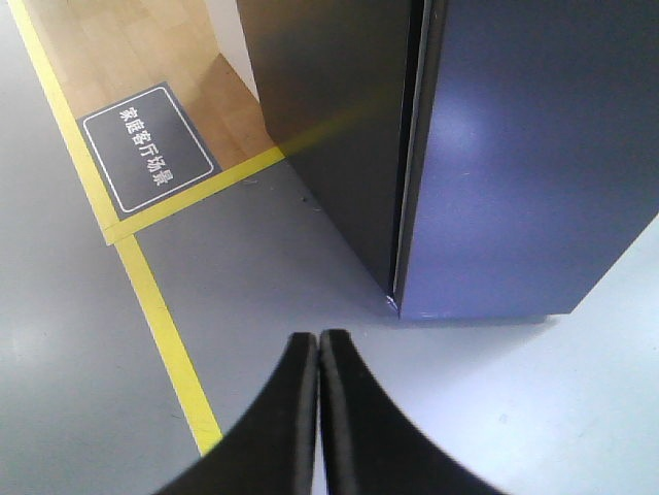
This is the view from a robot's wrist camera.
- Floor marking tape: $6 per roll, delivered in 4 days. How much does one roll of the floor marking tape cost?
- $6 per roll
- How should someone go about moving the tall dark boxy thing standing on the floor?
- Keep it upright and get a second person to help, so it doesn't tip over or scrape the floor.
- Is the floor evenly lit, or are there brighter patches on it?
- There are brighter patches where light reflects softly off the smooth floor.
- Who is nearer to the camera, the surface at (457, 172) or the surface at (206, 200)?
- the surface at (457, 172)
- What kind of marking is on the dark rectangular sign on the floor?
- White Chinese characters and a thin white border
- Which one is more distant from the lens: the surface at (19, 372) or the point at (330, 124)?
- the surface at (19, 372)
